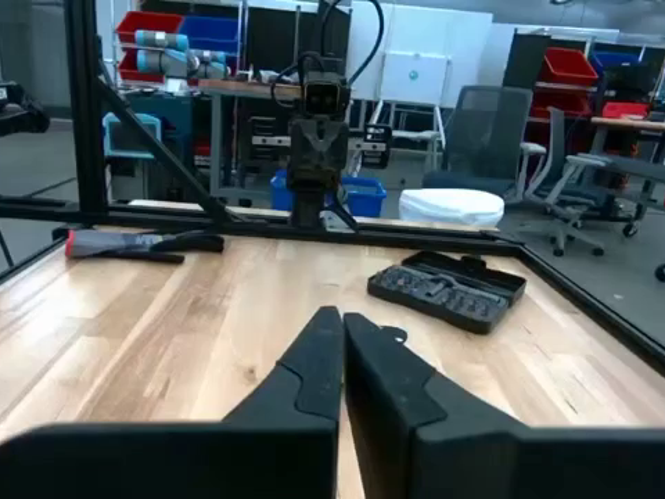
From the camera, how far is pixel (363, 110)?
Approx. 4.782 metres
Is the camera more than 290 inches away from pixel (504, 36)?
Nope
